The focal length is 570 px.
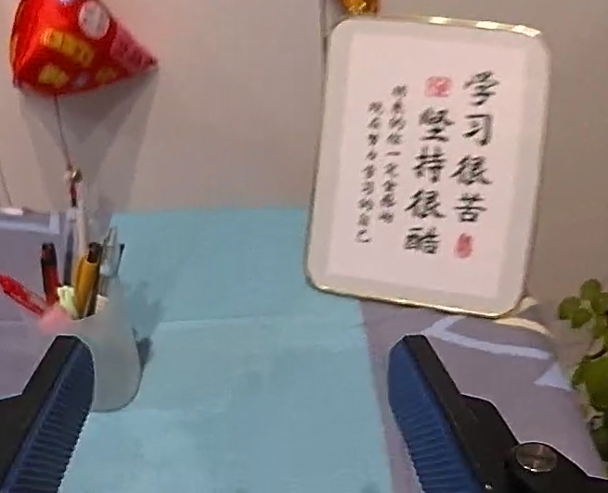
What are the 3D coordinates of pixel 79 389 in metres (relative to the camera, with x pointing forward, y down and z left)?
(0.102, 0.029, 0.043)

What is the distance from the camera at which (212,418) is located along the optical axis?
0.39 metres

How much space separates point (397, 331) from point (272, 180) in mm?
424

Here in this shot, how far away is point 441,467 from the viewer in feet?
0.30

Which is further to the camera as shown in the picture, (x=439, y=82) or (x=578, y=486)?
(x=439, y=82)

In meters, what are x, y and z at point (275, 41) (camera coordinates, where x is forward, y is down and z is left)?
(0.711, -0.267, 0.035)

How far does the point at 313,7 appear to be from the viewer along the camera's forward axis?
0.69 m

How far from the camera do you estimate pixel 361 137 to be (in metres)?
0.47

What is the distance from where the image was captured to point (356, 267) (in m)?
0.49

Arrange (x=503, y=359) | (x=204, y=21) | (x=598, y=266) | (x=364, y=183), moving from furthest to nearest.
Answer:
(x=598, y=266)
(x=204, y=21)
(x=364, y=183)
(x=503, y=359)

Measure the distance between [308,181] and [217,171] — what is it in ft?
0.44

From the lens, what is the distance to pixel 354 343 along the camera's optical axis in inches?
17.79

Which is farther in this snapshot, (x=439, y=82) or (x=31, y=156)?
(x=31, y=156)

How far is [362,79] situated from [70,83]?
1.220ft

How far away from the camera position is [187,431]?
1.251 feet

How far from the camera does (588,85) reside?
0.74m

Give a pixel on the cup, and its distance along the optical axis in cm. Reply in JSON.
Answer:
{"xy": [112, 352], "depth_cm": 37.5}

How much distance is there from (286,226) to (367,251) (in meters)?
0.13
